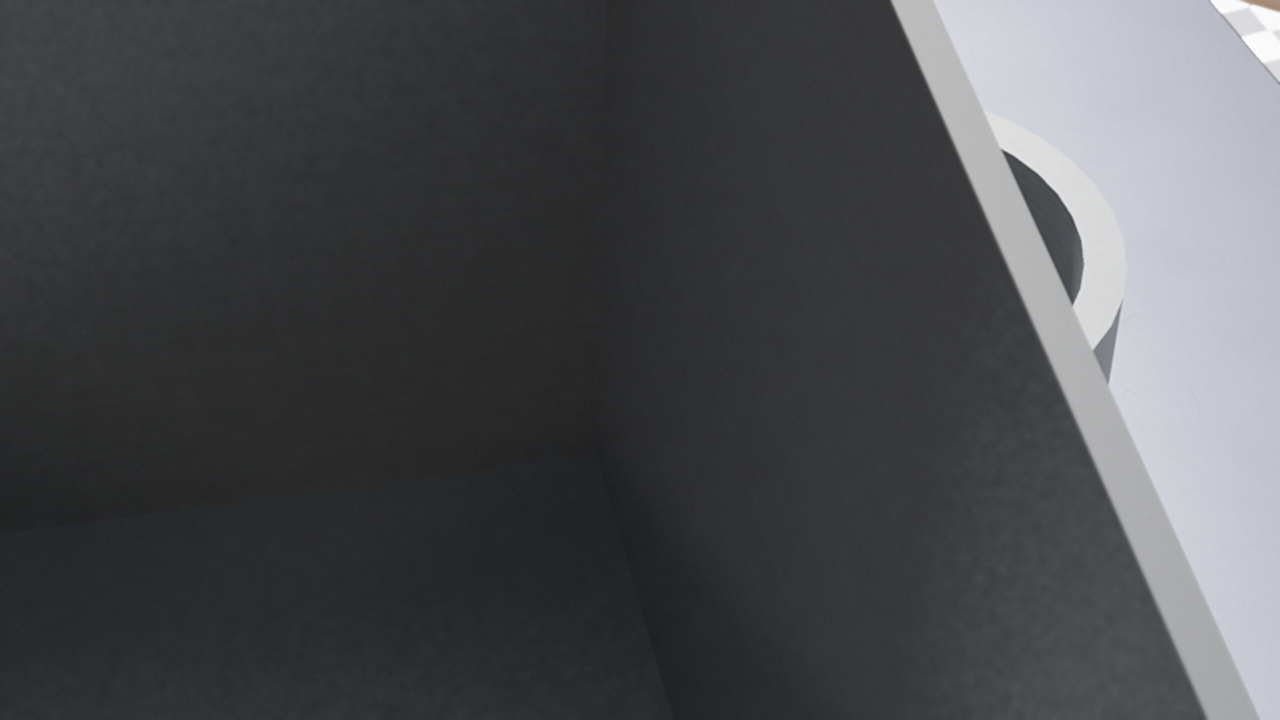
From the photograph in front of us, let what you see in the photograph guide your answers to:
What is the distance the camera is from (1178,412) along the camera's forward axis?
65.9 cm

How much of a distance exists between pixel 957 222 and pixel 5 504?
0.290 m

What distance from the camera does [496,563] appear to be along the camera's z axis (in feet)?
2.035

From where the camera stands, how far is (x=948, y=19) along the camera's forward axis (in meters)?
0.747

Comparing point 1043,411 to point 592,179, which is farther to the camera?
point 592,179

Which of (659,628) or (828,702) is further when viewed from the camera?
(659,628)

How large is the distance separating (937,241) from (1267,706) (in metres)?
0.247

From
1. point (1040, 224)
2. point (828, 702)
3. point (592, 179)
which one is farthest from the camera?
point (1040, 224)

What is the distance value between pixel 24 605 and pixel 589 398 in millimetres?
109

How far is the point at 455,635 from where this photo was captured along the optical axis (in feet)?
1.993

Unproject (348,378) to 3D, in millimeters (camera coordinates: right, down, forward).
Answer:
(-52, 3, 615)

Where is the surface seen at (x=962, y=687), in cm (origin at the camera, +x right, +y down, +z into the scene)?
(3.7, 3.8, 39.6)

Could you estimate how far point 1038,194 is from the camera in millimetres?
637

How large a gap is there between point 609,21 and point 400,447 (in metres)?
0.102

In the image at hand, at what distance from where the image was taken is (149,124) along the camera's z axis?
566mm

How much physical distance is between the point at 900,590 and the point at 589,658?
0.190 metres

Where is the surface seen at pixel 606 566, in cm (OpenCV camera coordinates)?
(-0.6, 3.7, 62.1)

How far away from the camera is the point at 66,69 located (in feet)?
1.820

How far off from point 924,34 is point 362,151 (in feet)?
0.693

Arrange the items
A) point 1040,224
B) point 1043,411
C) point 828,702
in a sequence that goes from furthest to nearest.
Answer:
1. point 1040,224
2. point 828,702
3. point 1043,411

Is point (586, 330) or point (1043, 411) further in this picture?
point (586, 330)

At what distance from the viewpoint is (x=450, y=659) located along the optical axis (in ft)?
1.979

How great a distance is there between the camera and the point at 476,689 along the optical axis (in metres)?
0.598
